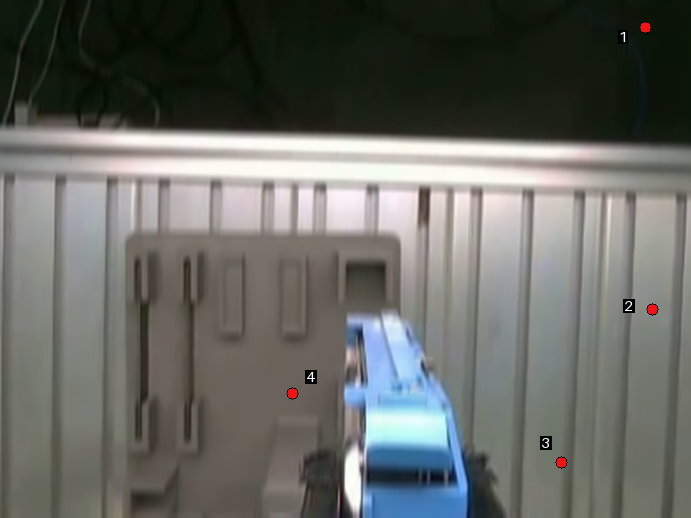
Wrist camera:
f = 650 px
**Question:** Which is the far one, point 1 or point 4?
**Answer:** Of point 1 and point 4, the one with the larger depth is point 1.

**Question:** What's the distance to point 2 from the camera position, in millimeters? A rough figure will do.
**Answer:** Looking through the camera, point 2 is about 504 millimetres away.

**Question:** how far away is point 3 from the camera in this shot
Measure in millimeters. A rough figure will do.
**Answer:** The estimated depth of point 3 from the camera is 513 millimetres.

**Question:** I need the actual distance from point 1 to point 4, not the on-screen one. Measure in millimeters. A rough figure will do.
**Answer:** Measured in 3D, the distance from point 1 to point 4 is 1162 millimetres.

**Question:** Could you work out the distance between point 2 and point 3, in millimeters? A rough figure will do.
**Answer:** The vector from point 2 to point 3 has a length of 138 millimetres.

